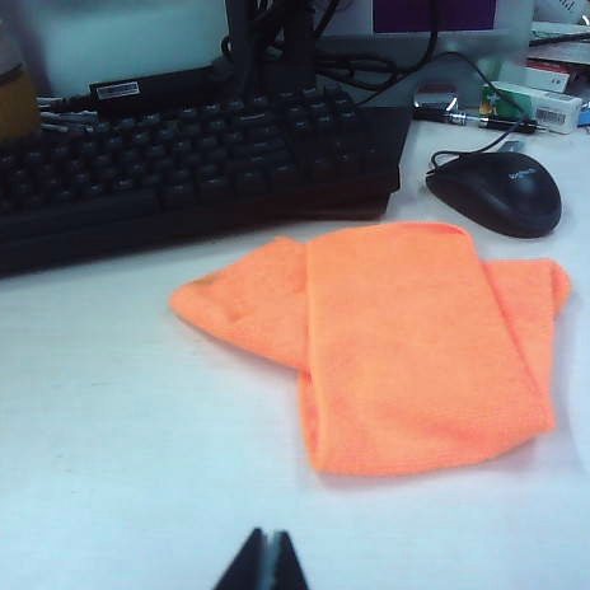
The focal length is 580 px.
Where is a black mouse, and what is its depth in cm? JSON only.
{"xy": [506, 191], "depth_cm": 38.5}
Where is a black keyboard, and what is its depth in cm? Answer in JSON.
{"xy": [51, 197], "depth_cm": 39.3}
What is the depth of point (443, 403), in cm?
25.2
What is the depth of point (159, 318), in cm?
34.4
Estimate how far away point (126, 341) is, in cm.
32.9
